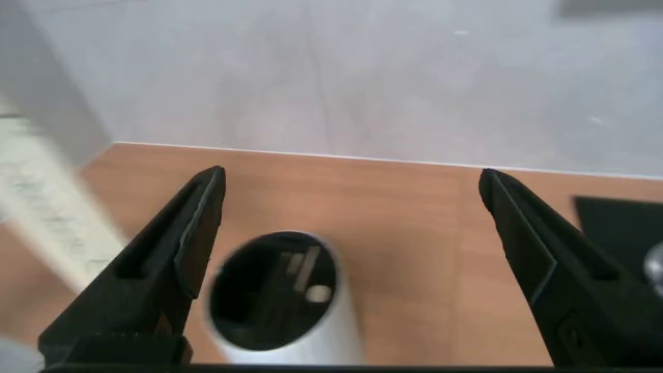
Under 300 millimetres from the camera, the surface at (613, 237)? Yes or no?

no

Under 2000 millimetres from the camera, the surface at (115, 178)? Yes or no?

yes

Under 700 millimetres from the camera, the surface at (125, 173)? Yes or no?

no

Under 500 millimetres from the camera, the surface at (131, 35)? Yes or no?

no

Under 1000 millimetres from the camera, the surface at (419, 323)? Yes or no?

yes

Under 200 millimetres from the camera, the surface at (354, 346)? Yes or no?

no

